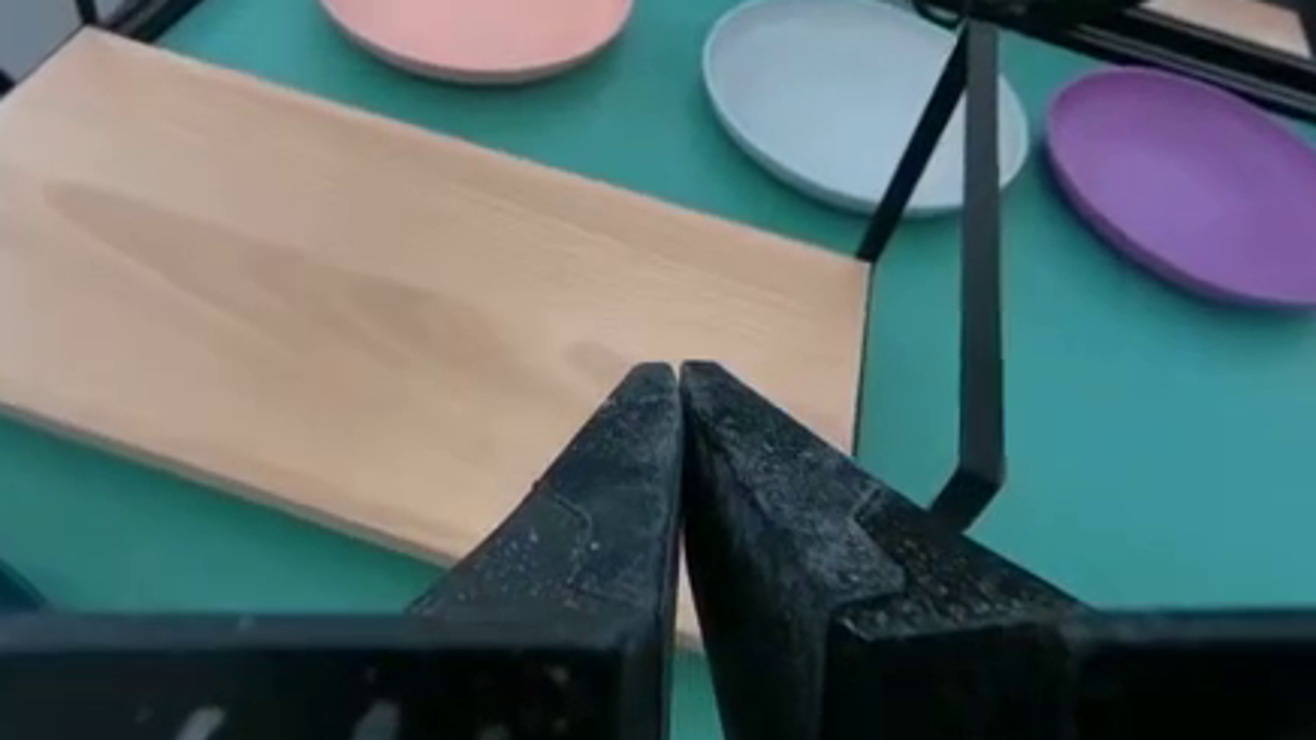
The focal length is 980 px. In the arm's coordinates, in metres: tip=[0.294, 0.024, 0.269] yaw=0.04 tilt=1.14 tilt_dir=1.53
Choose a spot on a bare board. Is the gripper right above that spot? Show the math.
Bare board: pixel (324, 288)
Going straight down, the gripper lands: below the picture
Error right in the picture ≈ -0.089 m
Error up in the picture ≈ 0.199 m
Picture right, in the arm's axes = (cos(yaw), sin(yaw)) = (cos(0.04), sin(0.04)) = (0.999, 0.040)
Picture up, in the arm's axes = (-sin(yaw), cos(yaw)) = (-0.040, 0.999)
Move = error right × picture right + error up × picture up = -0.089 × (0.999, 0.040) + 0.199 × (-0.040, 0.999) = (-0.097, 0.195) m
Goal = tip + move = (0.294, 0.024) + (-0.097, 0.195) = (0.197, 0.219) m
Length of the move = √((-0.097)² + 0.195²) = 0.218 m
Lined up (within 0.02 m)? 0.218 ≥ 0.02, so no
